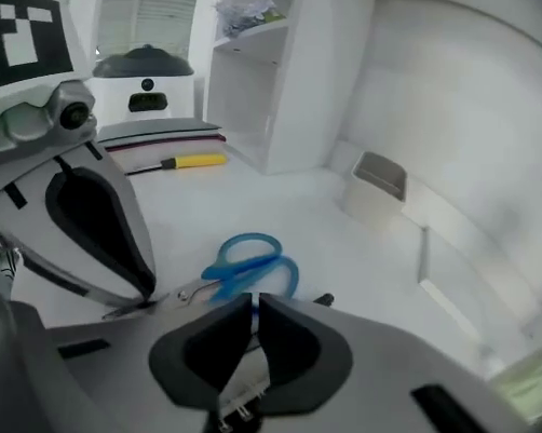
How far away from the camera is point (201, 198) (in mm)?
203

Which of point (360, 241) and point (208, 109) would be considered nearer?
point (360, 241)

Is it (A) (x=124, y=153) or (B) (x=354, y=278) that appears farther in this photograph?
(A) (x=124, y=153)

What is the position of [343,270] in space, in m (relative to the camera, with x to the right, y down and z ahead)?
(0.078, 0.057, 0.164)

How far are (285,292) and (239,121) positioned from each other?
502 mm

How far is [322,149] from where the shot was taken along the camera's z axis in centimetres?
37.0

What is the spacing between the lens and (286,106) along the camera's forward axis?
0.226m

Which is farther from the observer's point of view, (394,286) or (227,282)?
(394,286)

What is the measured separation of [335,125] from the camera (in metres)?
0.347

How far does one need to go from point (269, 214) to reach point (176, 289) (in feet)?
0.447

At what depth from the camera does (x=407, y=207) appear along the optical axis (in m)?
0.307

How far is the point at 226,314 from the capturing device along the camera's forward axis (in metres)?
0.075

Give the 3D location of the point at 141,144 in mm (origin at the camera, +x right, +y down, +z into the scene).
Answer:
(-199, -114, 197)

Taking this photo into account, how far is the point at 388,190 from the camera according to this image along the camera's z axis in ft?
0.805

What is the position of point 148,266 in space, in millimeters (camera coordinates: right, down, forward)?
(-81, 33, 89)

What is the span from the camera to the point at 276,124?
238 millimetres

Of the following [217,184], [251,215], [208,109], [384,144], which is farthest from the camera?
[208,109]

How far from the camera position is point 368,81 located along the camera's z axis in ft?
0.945

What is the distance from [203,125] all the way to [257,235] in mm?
245

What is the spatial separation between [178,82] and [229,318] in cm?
89.0

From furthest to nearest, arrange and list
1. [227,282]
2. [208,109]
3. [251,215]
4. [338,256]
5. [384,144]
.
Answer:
[208,109] → [384,144] → [251,215] → [338,256] → [227,282]

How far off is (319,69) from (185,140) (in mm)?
256

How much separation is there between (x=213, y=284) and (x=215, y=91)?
0.466m
